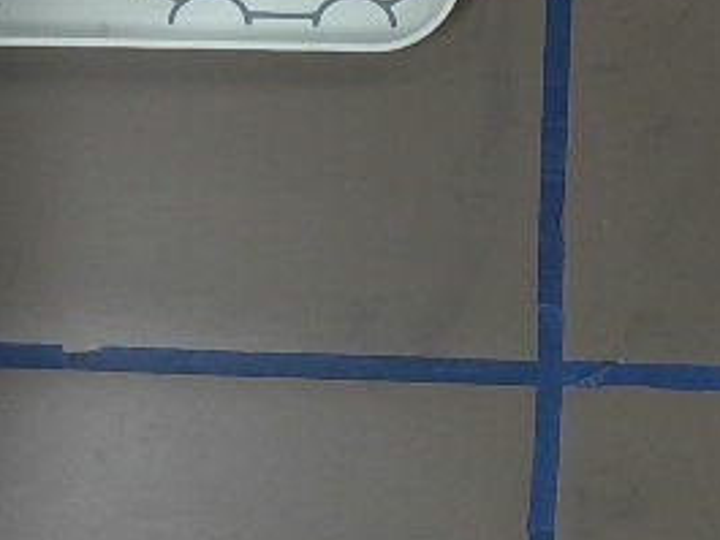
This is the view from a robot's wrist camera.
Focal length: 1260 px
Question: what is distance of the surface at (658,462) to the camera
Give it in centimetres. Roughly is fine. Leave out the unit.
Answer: 49

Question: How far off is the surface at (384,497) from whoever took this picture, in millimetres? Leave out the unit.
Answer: 502

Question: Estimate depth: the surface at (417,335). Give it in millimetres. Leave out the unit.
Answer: 496

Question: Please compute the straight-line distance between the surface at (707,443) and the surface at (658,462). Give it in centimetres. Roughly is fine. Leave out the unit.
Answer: 2

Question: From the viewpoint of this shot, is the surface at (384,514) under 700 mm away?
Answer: Yes.

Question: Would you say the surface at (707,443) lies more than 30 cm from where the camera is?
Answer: Yes.

